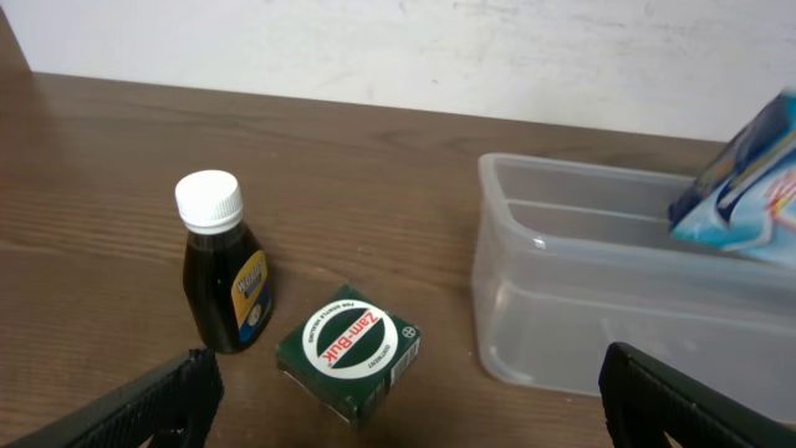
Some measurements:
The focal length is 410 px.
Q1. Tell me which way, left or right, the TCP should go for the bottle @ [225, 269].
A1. Left, I think.

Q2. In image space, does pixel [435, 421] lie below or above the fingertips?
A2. In the photo, pixel [435, 421] is below the fingertips.

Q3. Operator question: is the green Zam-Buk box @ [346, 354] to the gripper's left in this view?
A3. Yes

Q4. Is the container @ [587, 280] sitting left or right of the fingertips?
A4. Right, no doubt.

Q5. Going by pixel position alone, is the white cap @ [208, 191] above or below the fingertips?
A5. In the camera image, the white cap @ [208, 191] is above the fingertips.

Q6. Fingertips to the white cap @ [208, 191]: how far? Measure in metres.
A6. Around 0.152 metres to the white cap @ [208, 191].

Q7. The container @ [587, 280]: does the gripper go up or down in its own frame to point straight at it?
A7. For pointing at the container @ [587, 280], the required vertical shift in the gripper's own frame is down.

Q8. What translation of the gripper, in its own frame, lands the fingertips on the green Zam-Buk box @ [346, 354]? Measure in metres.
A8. You'd move 0.031 metres left, 0.095 metres down and 0.104 metres forward.

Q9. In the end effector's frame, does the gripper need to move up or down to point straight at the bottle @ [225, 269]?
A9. In the gripper's own frame, pointing straight at the bottle @ [225, 269] requires the gripper to move down.

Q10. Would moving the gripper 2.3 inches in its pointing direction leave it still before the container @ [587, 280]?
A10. Yes

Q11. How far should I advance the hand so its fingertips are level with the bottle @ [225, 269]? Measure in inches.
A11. 4.4 inches forward.

